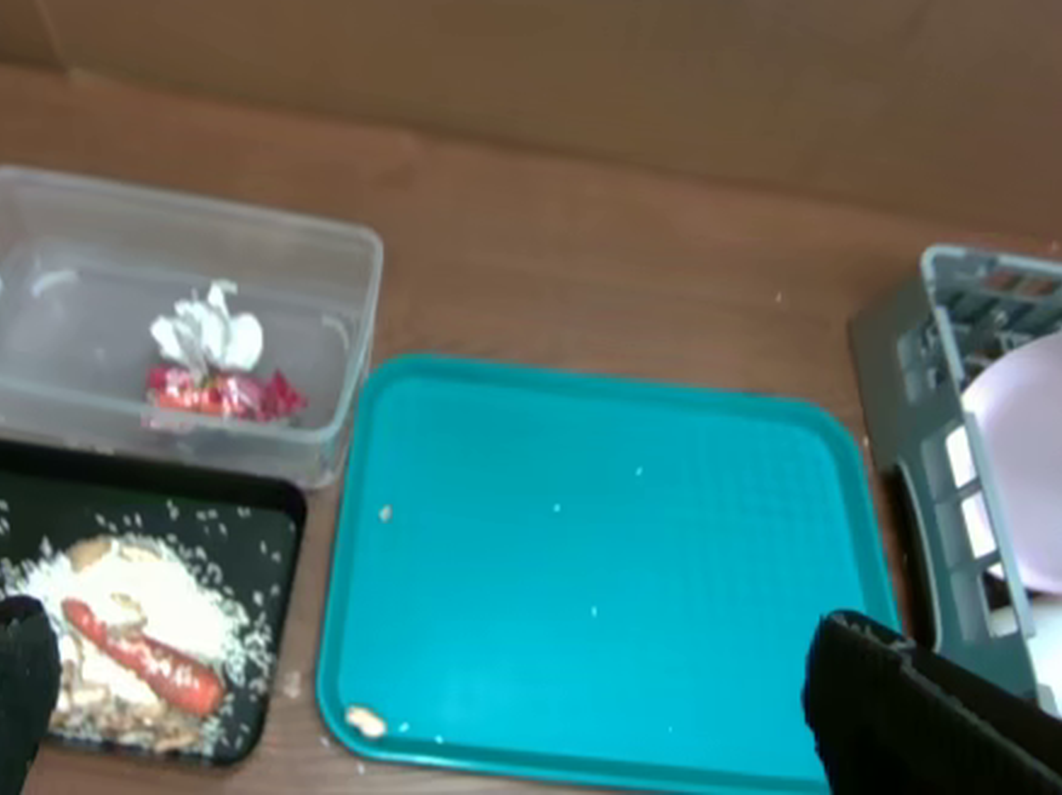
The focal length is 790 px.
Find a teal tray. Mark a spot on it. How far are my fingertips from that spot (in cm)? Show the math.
Where the fingertips would meet: pixel (426, 639), depth: about 9.5 cm
Teal tray: pixel (607, 539), depth: about 59.6 cm
Forward = object depth - fingertip depth = 59.6 - 9.5 = 50.1 cm
Right of the fingertips: about 13.2 cm
Down from the fingertips: about 10.1 cm
Total distance = sqrt(forward^2 + right^2 + down^2) = sqrt(50.1^2 + 13.2^2 + 10.1^2) = 52.8 cm
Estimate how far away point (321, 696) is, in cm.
50.5
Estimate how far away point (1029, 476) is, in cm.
56.8
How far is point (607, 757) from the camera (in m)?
0.514
